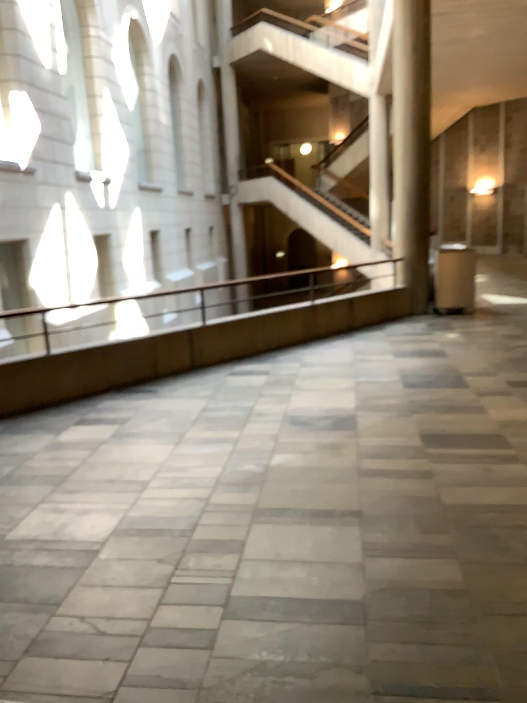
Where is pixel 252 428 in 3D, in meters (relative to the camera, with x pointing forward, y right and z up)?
(4.70, -0.08, -0.67)

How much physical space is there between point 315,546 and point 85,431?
2.53 meters

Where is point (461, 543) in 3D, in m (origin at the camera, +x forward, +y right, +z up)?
(2.92, 0.98, -0.99)

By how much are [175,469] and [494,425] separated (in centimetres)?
242

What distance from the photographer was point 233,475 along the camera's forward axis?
386 cm

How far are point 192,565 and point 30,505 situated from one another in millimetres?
1273

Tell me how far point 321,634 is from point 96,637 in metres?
0.91

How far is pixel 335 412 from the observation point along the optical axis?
196 inches

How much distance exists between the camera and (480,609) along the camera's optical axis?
2439 millimetres

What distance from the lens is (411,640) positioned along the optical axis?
230 centimetres

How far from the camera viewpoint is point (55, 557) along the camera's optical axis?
2.99 m

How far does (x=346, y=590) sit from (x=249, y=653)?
555 mm

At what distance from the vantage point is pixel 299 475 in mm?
3805

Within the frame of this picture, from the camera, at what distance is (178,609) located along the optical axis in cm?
255

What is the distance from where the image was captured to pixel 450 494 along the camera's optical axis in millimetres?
3430

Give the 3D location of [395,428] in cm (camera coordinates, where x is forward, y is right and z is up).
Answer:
(452, 102, -65)

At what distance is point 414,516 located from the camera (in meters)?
3.20
